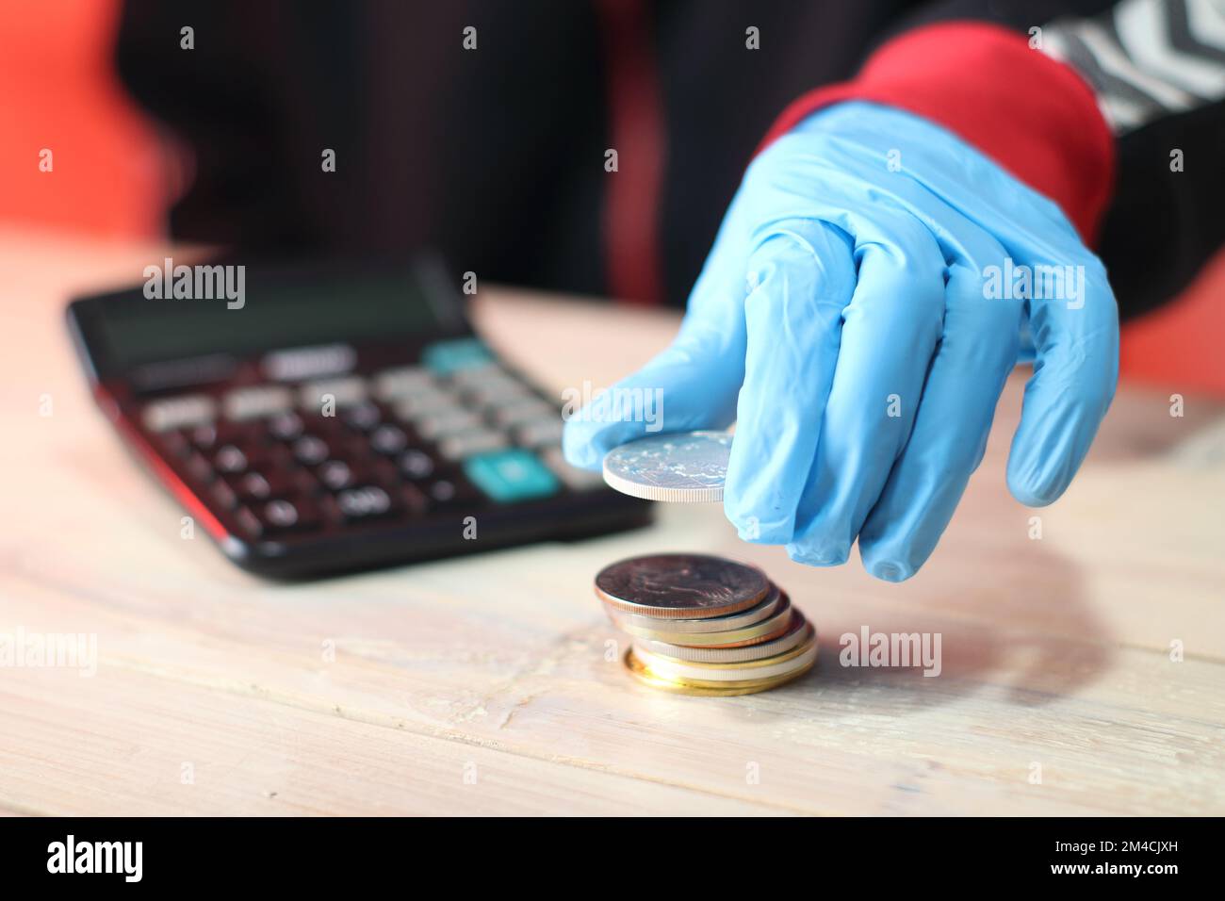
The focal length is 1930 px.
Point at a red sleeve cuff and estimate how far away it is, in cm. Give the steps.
Location: (991, 108)
Opposite edges: (869, 59), (1114, 157)
Apparent size = sqrt((1114 - 869)^2 + (157 - 59)^2) = 264 px
Physical size: about 7.1 cm
Distance = focal length * physical size / apparent size = 1930 * 7.1 / 264 = 51.9 cm
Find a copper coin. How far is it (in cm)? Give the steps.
Location: (681, 586)
Opposite edges: (596, 585), (768, 586)
Apparent size = sqrt((768 - 596)^2 + (586 - 585)^2) = 172 px
Physical size: about 3.8 cm
Distance = focal length * physical size / apparent size = 1930 * 3.8 / 172 = 42.6 cm
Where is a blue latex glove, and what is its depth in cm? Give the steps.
Location: (877, 342)
Opposite edges: (579, 465), (1064, 220)
Apparent size = sqrt((1064 - 579)^2 + (465 - 220)^2) = 543 px
Physical size: about 11.9 cm
Distance = focal length * physical size / apparent size = 1930 * 11.9 / 543 = 42.3 cm
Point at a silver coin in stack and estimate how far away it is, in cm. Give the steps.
Location: (733, 653)
Opposite edges: (640, 655), (815, 634)
Apparent size = sqrt((815 - 640)^2 + (655 - 634)^2) = 176 px
Physical size: about 3.8 cm
Distance = focal length * physical size / apparent size = 1930 * 3.8 / 176 = 41.7 cm
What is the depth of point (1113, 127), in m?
0.532
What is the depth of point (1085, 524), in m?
0.513
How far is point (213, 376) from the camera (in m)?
0.548
